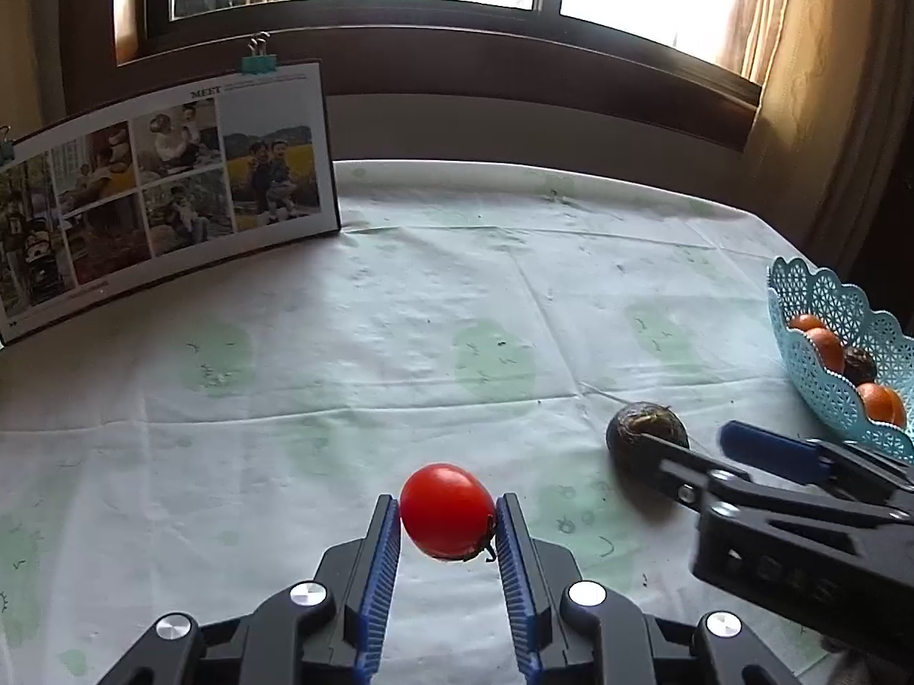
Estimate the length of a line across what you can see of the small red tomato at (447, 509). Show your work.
True size ≈ 2.7 cm
Edge pixels: (447, 463), (447, 561)
Size in the image = 561 - 463 = 98 px
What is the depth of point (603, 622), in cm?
6.7
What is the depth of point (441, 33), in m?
0.533
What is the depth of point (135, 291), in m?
0.269
